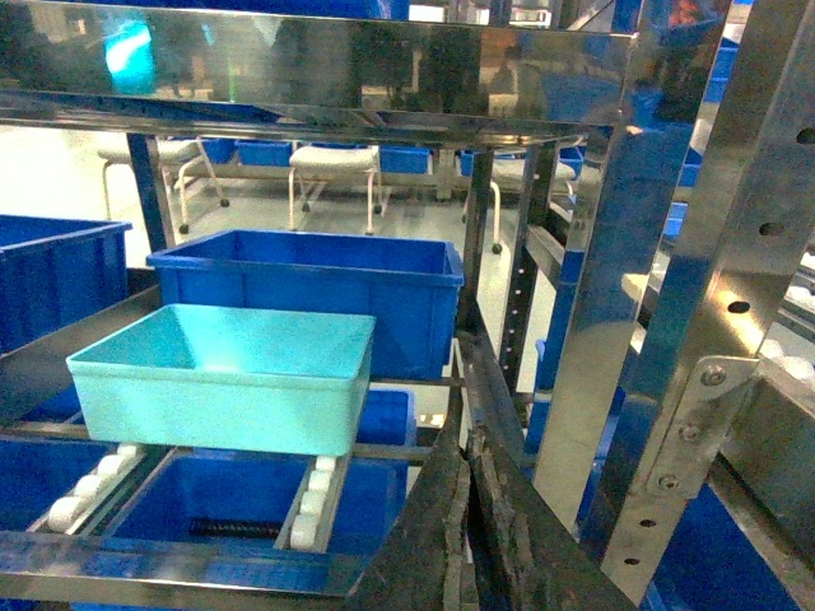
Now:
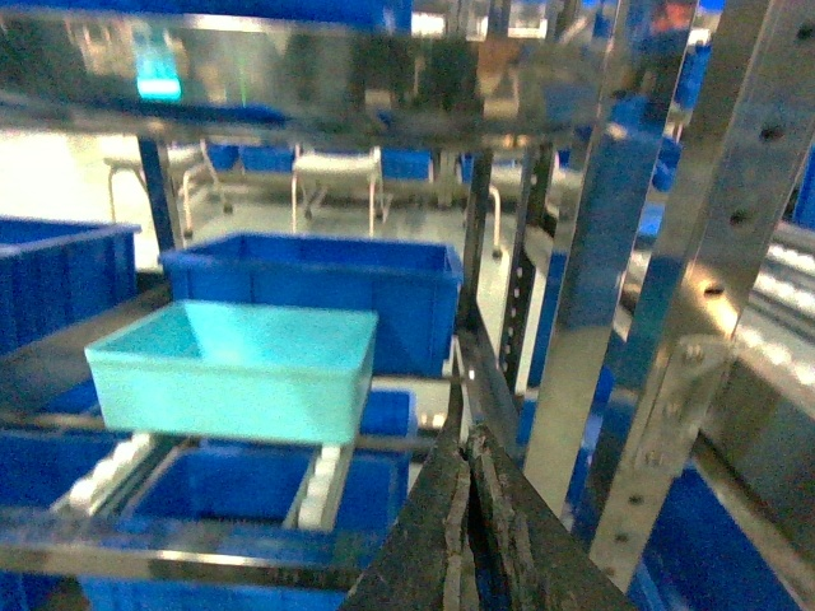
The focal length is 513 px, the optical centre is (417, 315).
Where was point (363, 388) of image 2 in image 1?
[360, 396]
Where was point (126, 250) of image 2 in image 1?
[116, 248]
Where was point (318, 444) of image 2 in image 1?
[314, 457]
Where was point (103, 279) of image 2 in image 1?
[93, 279]
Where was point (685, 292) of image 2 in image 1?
[708, 305]
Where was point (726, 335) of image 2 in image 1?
[750, 353]
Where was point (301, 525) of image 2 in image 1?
[293, 545]
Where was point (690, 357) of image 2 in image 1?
[711, 377]
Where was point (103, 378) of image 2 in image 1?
[86, 389]
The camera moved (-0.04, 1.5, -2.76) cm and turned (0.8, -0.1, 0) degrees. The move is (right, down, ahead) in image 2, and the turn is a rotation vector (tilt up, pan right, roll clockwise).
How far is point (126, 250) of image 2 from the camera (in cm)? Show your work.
Match in image 1: (116, 248)
Lens distortion: small
Without the rotation = (116, 248) rotated by (-0.8, 0.1, 0) degrees = (118, 255)
Parallax in x = 118 - 126 = -8 px, too small to triangulate
Depth ≈ 108.1 cm
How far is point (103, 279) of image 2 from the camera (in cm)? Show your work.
Match in image 1: (93, 279)
Lens distortion: small
Without the rotation = (93, 279) rotated by (-0.8, 0.1, 0) degrees = (95, 286)
Parallax in x = 95 - 103 = -8 px, too small to triangulate
Depth ≈ 101.0 cm
